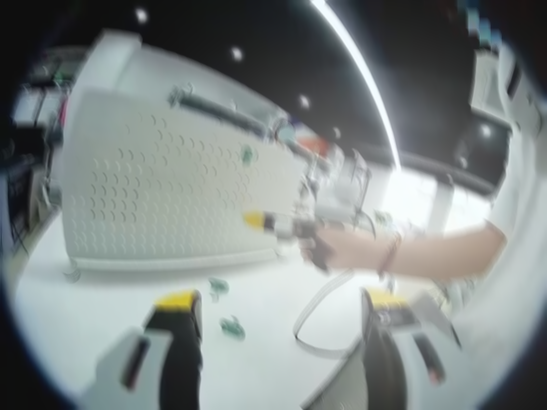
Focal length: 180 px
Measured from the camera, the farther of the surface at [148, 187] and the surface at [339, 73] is the surface at [339, 73].
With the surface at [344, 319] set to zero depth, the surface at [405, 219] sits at 4.1 m.
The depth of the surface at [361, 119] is 3.4 m.
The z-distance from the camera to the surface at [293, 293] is 0.4 m.
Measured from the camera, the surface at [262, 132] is 3.1 m away.
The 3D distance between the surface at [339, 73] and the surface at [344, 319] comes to 3.1 m.
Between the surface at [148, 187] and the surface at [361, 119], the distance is 4.3 m.
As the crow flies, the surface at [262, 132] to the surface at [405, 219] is 4.6 m.
